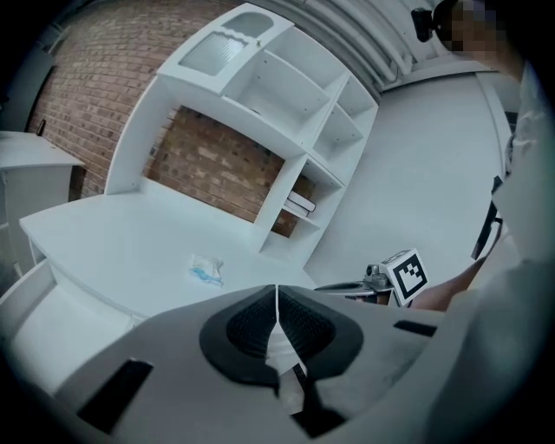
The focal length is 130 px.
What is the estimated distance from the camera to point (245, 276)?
1.304 ft

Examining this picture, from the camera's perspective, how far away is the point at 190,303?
20.9cm

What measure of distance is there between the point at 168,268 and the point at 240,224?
49.8 cm

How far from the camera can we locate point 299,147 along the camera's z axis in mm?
507

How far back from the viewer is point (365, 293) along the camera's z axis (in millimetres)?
164

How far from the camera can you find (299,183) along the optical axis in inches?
32.74

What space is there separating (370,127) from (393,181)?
1.287 feet

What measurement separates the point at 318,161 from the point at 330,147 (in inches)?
15.37

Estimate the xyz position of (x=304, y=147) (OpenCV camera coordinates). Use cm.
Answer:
(11.5, -31.3, 50.6)

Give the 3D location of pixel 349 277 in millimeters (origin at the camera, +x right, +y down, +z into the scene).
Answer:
(476, 367, 777)

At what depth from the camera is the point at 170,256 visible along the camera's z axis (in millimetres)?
290

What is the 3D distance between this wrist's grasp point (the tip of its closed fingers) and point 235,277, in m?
0.306

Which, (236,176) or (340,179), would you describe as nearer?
(340,179)

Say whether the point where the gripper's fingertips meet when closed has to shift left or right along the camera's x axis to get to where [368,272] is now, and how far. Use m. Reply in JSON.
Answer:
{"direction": "right", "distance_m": 0.167}

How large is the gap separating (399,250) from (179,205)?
122.4 cm

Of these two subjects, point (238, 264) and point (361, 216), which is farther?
point (361, 216)

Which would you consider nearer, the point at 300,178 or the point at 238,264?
the point at 238,264

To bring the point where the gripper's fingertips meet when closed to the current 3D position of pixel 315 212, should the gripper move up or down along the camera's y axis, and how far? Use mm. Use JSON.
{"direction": "up", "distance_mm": 111}

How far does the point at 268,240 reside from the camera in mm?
772

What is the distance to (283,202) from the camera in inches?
21.47

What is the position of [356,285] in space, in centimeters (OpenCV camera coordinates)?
(14.5, 11.7, 20.6)

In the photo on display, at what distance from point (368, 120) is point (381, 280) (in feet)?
3.068

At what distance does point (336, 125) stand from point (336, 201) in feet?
1.485

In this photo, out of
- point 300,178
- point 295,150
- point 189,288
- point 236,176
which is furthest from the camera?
point 300,178

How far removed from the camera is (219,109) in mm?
430

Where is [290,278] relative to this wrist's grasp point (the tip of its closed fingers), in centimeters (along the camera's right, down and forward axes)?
(4.5, 18.5, 41.4)

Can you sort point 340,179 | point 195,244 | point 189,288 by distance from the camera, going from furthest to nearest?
point 340,179 > point 195,244 > point 189,288
